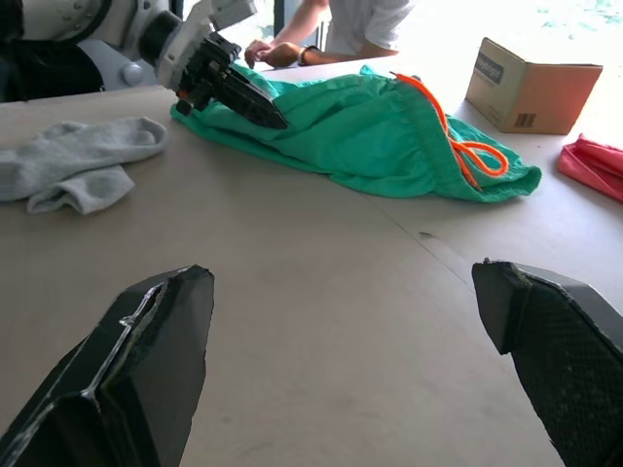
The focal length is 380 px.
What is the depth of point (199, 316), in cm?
8.7
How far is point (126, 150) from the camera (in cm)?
38.6
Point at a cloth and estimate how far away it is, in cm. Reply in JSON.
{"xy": [366, 130], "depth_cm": 37.2}
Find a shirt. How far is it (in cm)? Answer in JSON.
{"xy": [377, 21], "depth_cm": 93.0}
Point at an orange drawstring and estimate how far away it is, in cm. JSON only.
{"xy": [459, 148], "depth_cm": 36.3}
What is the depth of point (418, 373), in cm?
21.5
